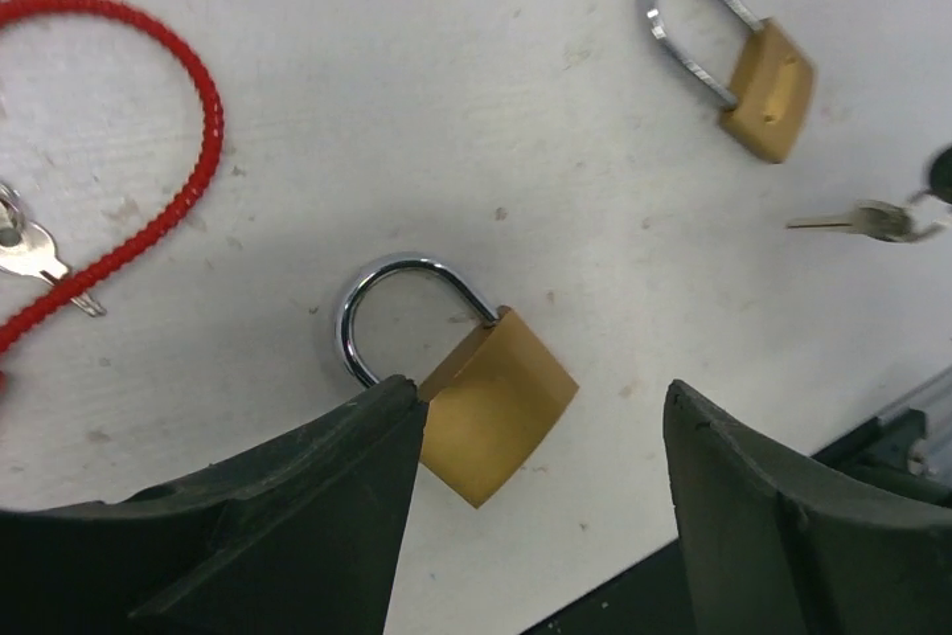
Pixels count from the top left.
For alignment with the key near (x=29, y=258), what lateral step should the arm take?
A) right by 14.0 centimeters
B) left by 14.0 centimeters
B
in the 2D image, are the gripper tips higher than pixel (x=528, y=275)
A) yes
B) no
B
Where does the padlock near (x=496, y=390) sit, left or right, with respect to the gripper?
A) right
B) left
B
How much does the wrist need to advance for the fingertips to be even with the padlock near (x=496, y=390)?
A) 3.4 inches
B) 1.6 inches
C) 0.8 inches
B
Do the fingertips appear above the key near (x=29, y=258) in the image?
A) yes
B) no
B
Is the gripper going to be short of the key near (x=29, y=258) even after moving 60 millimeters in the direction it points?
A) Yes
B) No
B
